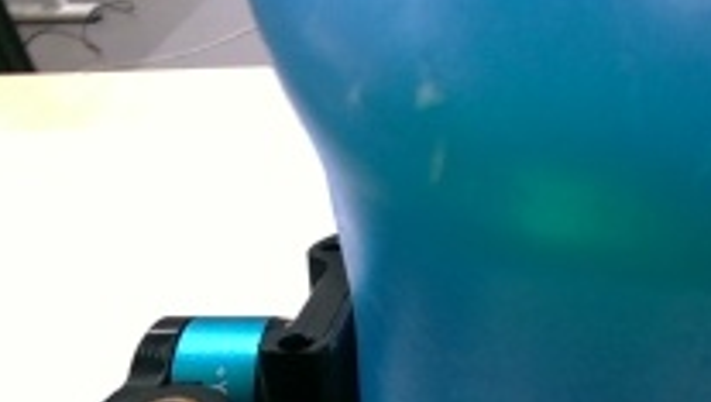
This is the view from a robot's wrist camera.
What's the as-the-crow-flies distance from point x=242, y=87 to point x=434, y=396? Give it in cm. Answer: 43.9 centimeters
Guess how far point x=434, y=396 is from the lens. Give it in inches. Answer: 2.7 inches
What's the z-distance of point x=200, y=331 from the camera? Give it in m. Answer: 0.092 meters
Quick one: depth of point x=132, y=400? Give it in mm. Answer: 78 millimeters
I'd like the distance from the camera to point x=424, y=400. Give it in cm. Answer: 6.9 centimeters
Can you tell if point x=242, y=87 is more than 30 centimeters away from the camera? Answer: yep
